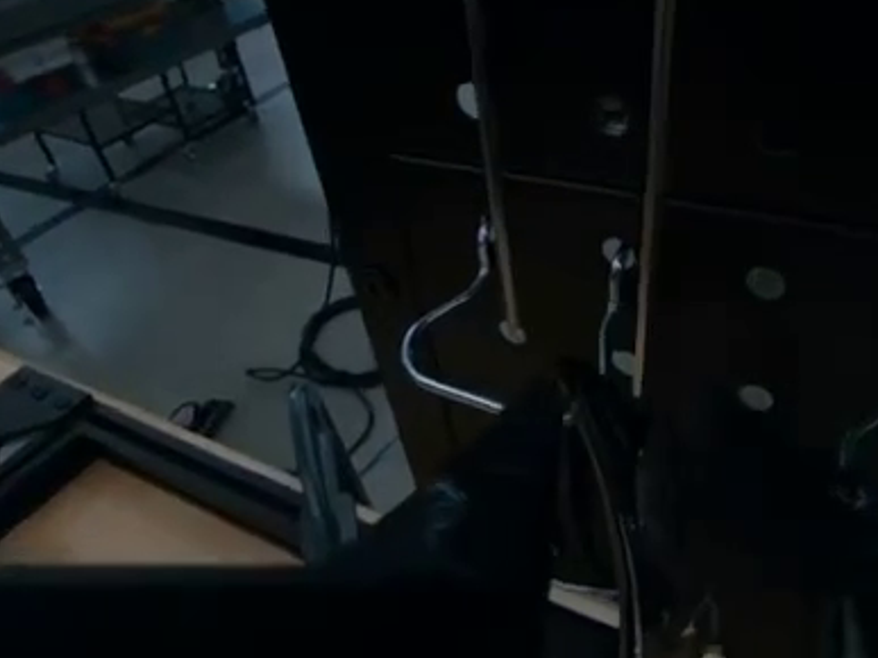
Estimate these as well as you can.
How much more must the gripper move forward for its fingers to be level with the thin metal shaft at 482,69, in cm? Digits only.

5.4

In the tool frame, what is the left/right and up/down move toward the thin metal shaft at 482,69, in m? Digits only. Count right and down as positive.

-0.024, -0.043

